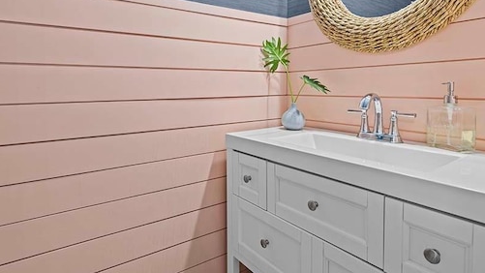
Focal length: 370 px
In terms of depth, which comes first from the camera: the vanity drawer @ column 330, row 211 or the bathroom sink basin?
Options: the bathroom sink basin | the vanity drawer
the vanity drawer
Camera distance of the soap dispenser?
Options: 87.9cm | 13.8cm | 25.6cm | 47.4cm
87.9cm
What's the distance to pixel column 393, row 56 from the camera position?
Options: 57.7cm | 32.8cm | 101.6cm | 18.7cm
101.6cm
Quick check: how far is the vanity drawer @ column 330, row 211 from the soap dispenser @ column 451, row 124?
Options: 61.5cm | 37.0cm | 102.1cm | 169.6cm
37.0cm
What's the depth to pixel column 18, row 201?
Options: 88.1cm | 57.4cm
88.1cm
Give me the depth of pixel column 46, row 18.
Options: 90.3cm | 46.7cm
90.3cm
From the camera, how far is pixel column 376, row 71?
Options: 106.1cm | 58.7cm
106.1cm
